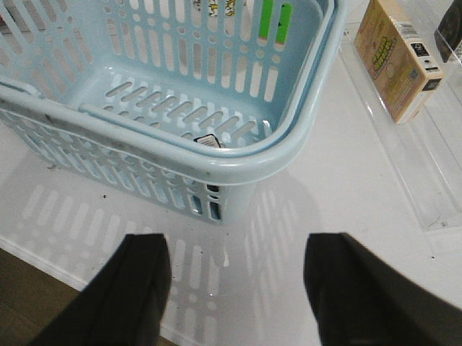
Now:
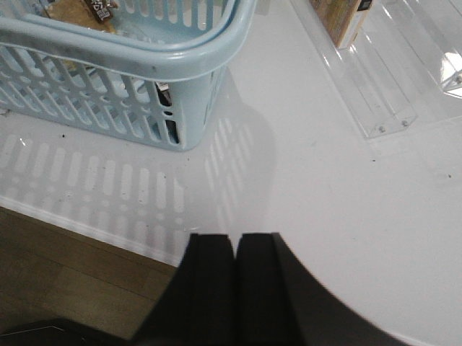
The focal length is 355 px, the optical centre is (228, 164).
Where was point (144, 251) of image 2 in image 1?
[171, 336]
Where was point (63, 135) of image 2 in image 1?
[105, 196]
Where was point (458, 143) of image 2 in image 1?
out of view
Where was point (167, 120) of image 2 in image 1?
[211, 202]
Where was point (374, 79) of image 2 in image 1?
[435, 161]
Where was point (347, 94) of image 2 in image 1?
[404, 175]
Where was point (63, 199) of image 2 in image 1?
[95, 266]
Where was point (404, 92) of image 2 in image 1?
out of view
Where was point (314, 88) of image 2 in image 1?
[368, 165]
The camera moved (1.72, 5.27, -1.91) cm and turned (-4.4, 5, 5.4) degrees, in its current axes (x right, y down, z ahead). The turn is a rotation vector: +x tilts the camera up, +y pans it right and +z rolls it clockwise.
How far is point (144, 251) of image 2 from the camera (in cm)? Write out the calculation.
In image 1: (171, 336)
Lens distortion: small
With the camera's turn undone = (171, 336) rotated by (4.4, -5, -5.4) degrees = (156, 312)
Shift in y = 312 - 251 = 61 px
Pixels from centre = 312 - 164 = 148 px
Depth = (focal length * move down - pixels from centre * move ahead) / shift = (355 * 5.27 - 148 * (-1.91)) / 61 = (1870.85 - (-282.68)) / 61 = 2153.53 / 61 = 35.3 cm
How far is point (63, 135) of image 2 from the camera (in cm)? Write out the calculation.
In image 1: (105, 196)
Lens distortion: small
With the camera's turn undone = (105, 196) rotated by (4.4, -5, -5.4) degrees = (72, 183)
Shift in y = 183 - 135 = 48 px
Pixels from centre = 183 - 164 = 19 px
Depth = (focal length * move down - pixels from centre * move ahead) / shift = (355 * 5.27 - 19 * (-1.91)) / 48 = (1870.85 - (-36.29)) / 48 = 1907.14 / 48 = 39.7 cm
